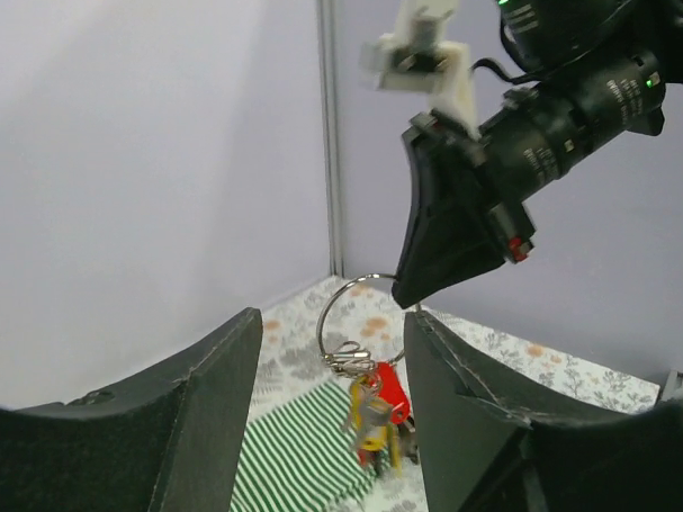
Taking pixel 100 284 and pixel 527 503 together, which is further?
pixel 100 284

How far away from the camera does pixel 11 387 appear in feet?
2.13

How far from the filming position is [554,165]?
0.851 feet

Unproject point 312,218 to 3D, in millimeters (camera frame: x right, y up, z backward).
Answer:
(-71, 89, -1061)

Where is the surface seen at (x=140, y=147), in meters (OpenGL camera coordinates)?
(-0.329, 0.176, -0.713)

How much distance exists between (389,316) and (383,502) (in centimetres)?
43.9

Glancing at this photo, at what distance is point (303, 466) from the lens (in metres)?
0.56

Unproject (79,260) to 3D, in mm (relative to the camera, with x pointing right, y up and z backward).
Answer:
(-412, -7, -682)

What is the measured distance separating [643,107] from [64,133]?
691 millimetres

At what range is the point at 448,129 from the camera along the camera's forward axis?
0.817ft

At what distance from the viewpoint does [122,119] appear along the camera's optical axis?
681 mm

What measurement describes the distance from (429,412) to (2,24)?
70.8cm

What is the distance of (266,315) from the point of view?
37.45 inches

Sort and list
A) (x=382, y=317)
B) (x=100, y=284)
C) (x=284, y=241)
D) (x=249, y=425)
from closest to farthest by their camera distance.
(x=249, y=425) < (x=100, y=284) < (x=382, y=317) < (x=284, y=241)

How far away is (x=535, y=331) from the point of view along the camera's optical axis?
2.812ft

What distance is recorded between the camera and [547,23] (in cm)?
23.7

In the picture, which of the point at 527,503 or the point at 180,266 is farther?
the point at 180,266

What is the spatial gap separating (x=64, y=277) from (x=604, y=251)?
34.66 inches

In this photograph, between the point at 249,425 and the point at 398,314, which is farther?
the point at 398,314

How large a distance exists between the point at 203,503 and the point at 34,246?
27.12 inches

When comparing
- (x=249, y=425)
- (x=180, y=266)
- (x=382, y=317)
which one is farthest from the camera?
(x=382, y=317)

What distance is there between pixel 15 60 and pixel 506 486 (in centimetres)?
73.3

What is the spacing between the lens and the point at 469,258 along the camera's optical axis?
297 mm
